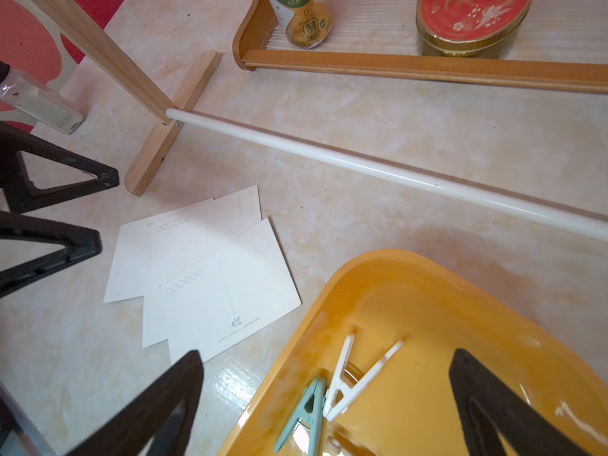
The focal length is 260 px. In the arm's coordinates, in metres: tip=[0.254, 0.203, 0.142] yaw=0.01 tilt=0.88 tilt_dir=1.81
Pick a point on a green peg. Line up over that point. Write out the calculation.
Green peg: at (309, 410)
Going straight down, the gripper lands at: (365, 347)
Gap right in the picture ≈ -0.045 m
Gap up in the picture ≈ -0.043 m
Picture right, in the arm's axes = (cos(yaw), sin(yaw)) = (cos(0.01), sin(0.01)) = (1.000, 0.010)
Picture up, in the arm's axes = (-sin(yaw), cos(yaw)) = (-0.010, 1.000)
Move = gap right * picture right + gap up * picture up = -0.045 * (1.000, 0.010) + (-0.043) * (-0.010, 1.000) = (-0.045, -0.043) m
Target = tip + move = (0.254, 0.203) + (-0.045, -0.043) = (0.209, 0.160) m
Length of the move = sqrt((-0.045)^2 + (-0.043)^2) = 0.062 m
Already lined up (within 0.02 m)? 0.062 >= 0.02, so no
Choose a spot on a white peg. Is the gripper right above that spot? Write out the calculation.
White peg: at (338, 375)
Going straight down, the gripper lands at: (365, 347)
Gap right in the picture ≈ -0.022 m
Gap up in the picture ≈ -0.019 m
Picture right, in the arm's axes = (cos(yaw), sin(yaw)) = (cos(0.01), sin(0.01)) = (1.000, 0.010)
Picture up, in the arm's axes = (-sin(yaw), cos(yaw)) = (-0.010, 1.000)
Move = gap right * picture right + gap up * picture up = -0.022 * (1.000, 0.010) + (-0.019) * (-0.010, 1.000) = (-0.022, -0.019) m
Target = tip + move = (0.254, 0.203) + (-0.022, -0.019) = (0.232, 0.184) m
Length of the move = sqrt((-0.022)^2 + (-0.019)^2) = 0.029 m
Lined up (within 0.02 m)? 0.029 >= 0.02, so no
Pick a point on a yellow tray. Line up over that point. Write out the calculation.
Yellow tray: at (470, 300)
Going straight down, the gripper lands at: (365, 347)
Gap right in the picture ≈ 0.070 m
Gap up in the picture ≈ 0.027 m
Picture right, in the arm's axes = (cos(yaw), sin(yaw)) = (cos(0.01), sin(0.01)) = (1.000, 0.010)
Picture up, in the arm's axes = (-sin(yaw), cos(yaw)) = (-0.010, 1.000)
Move = gap right * picture right + gap up * picture up = 0.070 * (1.000, 0.010) + 0.027 * (-0.010, 1.000) = (0.070, 0.028) m
Target = tip + move = (0.254, 0.203) + (0.070, 0.028) = (0.324, 0.231) m
Length of the move = sqrt(0.070^2 + 0.028^2) = 0.075 m
Already lined up (within 0.02 m)? 0.075 >= 0.02, so no
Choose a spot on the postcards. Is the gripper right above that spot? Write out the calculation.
Postcards: at (210, 268)
Going straight down, the gripper lands at: (365, 347)
Gap right in the picture ≈ -0.164 m
Gap up in the picture ≈ 0.069 m
Picture right, in the arm's axes = (cos(yaw), sin(yaw)) = (cos(0.01), sin(0.01)) = (1.000, 0.010)
Picture up, in the arm's axes = (-sin(yaw), cos(yaw)) = (-0.010, 1.000)
Move = gap right * picture right + gap up * picture up = -0.164 * (1.000, 0.010) + 0.069 * (-0.010, 1.000) = (-0.165, 0.067) m
Target = tip + move = (0.254, 0.203) + (-0.165, 0.067) = (0.089, 0.270) m
Length of the move = sqrt((-0.165)^2 + 0.067^2) = 0.178 m
Lined up (within 0.02 m)? 0.178 >= 0.02, so no
